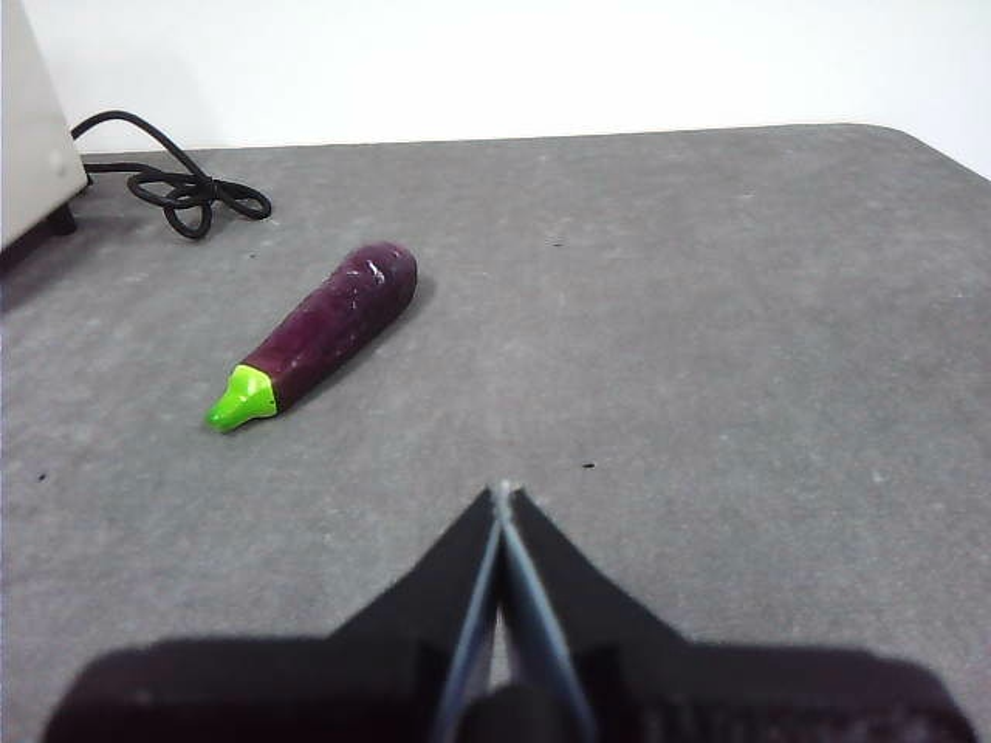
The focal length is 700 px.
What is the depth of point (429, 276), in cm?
47.6
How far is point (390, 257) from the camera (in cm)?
41.3
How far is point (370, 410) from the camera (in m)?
0.350
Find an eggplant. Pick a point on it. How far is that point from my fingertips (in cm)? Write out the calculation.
Where the fingertips would meet: at (507, 503), depth: about 13.4 cm
Eggplant: at (366, 293), depth: about 38.7 cm
Forward = object depth - fingertip depth = 38.7 - 13.4 = 25.3 cm
Right of the fingertips: about -7.9 cm
Down from the fingertips: about -6.8 cm
Distance = sqrt(forward^2 + right^2 + down^2) = sqrt(25.3^2 + (-7.9)^2 + (-6.8)^2) = 27.4 cm
